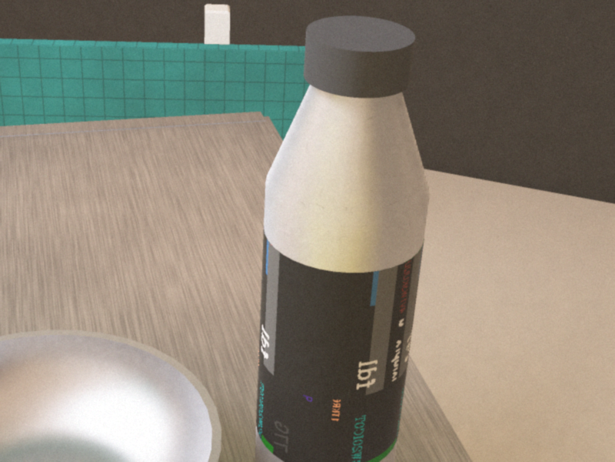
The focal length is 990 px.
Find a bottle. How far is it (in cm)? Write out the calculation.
Position in the image: (341, 252)
Endpoints: (263, 236), (422, 244)
Apparent span = √((422 − 263)² + (244 − 236)²) = 159 px
Actual span ≈ 4.7 cm
Depth = focal length × actual span ÷ apparent span = 990 × 4.7 ÷ 159 = 29.3 cm
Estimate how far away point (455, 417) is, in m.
2.437
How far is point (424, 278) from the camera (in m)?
2.988
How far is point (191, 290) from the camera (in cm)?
43.3
